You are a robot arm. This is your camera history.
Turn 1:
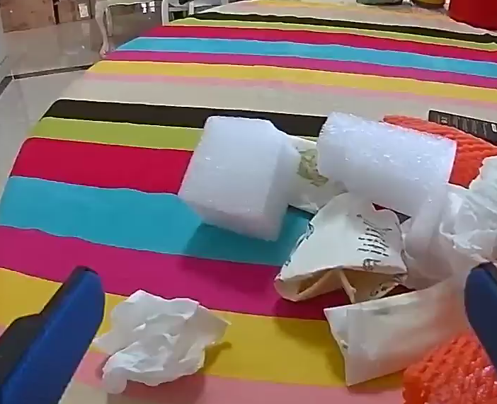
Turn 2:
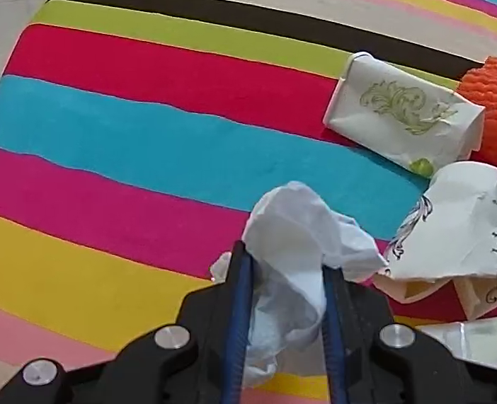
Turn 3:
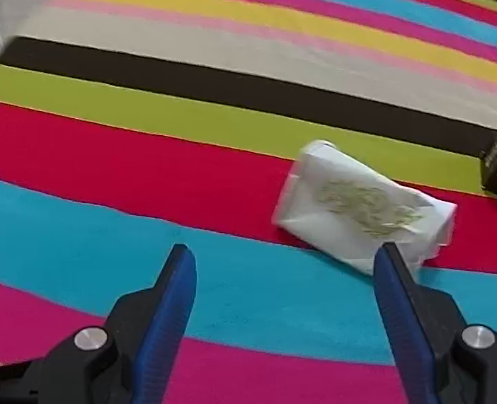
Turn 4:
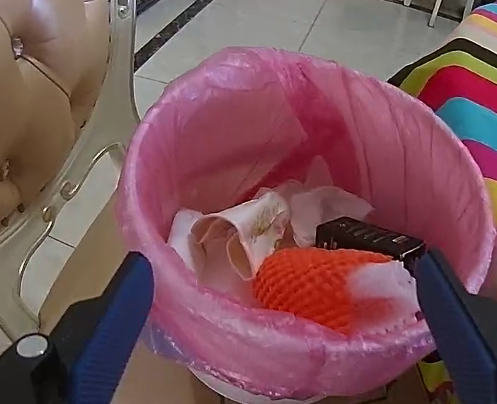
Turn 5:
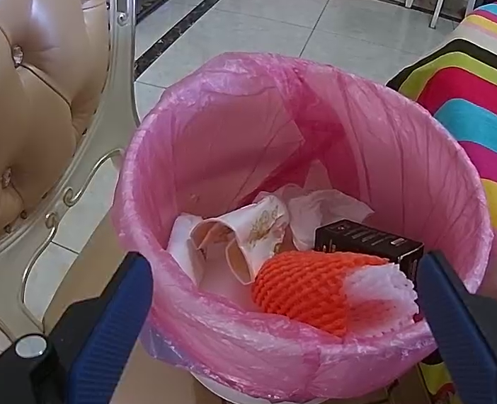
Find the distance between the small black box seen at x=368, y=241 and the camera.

~337 millimetres

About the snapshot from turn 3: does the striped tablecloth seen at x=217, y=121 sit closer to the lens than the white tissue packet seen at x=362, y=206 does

no

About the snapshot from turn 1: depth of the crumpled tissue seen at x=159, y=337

~204 millimetres

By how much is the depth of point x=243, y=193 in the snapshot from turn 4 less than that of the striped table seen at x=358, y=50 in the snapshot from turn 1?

191 millimetres

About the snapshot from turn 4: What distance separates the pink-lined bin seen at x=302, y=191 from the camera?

~409 millimetres

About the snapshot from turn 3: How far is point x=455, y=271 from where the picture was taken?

~244 millimetres

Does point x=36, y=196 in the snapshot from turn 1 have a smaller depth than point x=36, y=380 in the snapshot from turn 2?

no

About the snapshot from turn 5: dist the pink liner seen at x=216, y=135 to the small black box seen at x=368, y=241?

~149 millimetres

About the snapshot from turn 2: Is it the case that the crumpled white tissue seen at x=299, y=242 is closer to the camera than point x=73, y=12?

yes

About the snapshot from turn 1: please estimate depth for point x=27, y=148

~410 millimetres

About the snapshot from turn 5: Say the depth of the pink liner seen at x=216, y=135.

~351 millimetres

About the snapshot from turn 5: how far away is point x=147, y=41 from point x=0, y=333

~1764 millimetres

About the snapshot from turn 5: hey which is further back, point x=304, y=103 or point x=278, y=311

point x=304, y=103

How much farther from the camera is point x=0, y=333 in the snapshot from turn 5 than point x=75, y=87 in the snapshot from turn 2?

158 millimetres

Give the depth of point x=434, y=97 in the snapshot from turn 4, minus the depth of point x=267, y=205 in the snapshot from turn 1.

184 millimetres

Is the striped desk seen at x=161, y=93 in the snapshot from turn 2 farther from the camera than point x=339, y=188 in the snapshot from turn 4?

no

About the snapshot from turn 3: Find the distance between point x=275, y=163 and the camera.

~285 millimetres

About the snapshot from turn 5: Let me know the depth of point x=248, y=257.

~327 millimetres

